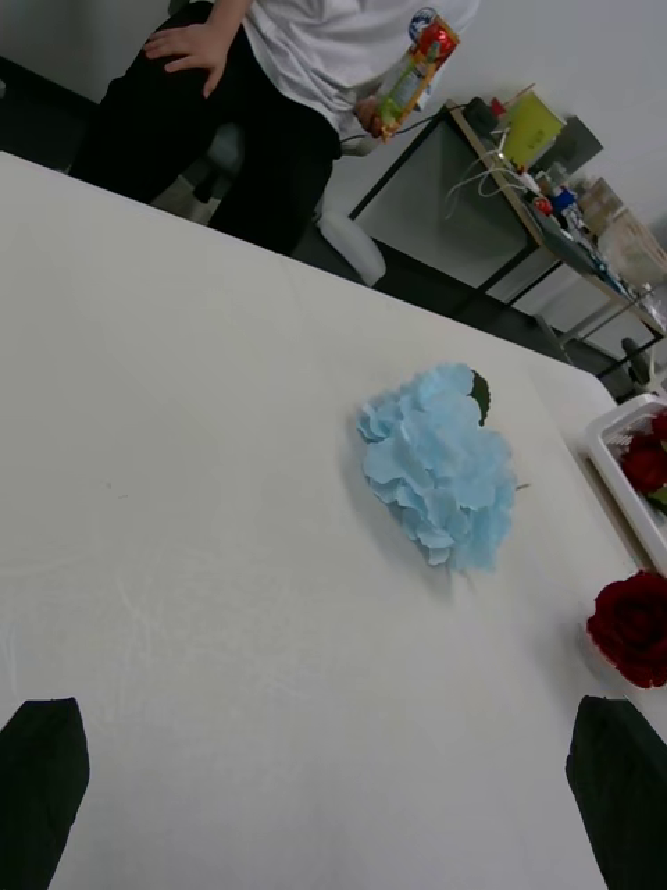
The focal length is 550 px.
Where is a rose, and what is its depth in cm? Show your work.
Position in the image: (635, 629)
Edges: (626, 580), (626, 679)
Span in the image = 679 - 580 = 99 px
Actual span ≈ 8.7 cm
Depth = focal length * actual span / span in the image = 550 * 8.7 / 99 = 48.3 cm
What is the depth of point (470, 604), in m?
0.432
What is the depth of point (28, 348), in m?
0.295
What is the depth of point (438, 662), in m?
0.373
